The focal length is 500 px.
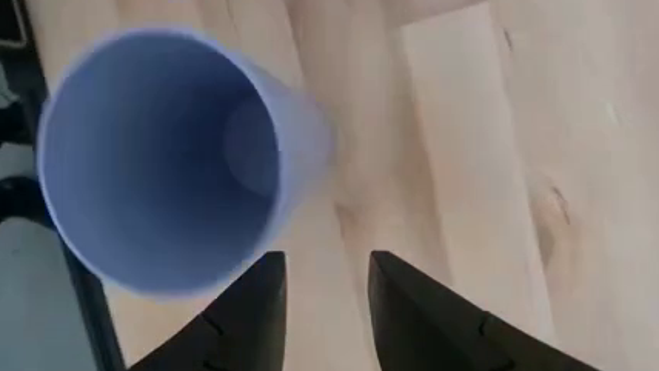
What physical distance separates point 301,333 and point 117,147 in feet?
0.50

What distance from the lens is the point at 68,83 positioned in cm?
13.2

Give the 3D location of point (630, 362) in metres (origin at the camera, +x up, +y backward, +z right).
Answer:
(-0.083, -0.246, 0.140)

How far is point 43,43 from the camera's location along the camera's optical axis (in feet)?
0.90

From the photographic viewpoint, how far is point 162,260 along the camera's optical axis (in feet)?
0.48

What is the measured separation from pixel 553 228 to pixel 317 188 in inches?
4.42

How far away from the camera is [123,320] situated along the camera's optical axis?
0.941ft

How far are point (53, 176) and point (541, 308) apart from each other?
0.721 feet

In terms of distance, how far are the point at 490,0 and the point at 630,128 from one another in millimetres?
83

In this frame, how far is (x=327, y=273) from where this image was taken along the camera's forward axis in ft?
0.86

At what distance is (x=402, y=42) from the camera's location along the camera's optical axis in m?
0.24

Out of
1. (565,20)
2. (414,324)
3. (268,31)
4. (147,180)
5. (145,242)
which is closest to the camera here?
(414,324)

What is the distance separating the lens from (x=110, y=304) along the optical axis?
28.7 cm

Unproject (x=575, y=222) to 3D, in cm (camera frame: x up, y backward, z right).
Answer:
(-1.7, -24.0, 11.2)

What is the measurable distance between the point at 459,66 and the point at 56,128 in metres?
0.18

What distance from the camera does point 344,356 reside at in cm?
26.8

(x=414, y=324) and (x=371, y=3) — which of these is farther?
(x=371, y=3)

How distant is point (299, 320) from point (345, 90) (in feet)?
0.41

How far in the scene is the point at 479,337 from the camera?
0.07m

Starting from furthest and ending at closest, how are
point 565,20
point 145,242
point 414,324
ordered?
1. point 565,20
2. point 145,242
3. point 414,324

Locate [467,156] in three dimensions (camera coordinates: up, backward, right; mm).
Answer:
(14, -244, 64)

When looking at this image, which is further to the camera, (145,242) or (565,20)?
(565,20)
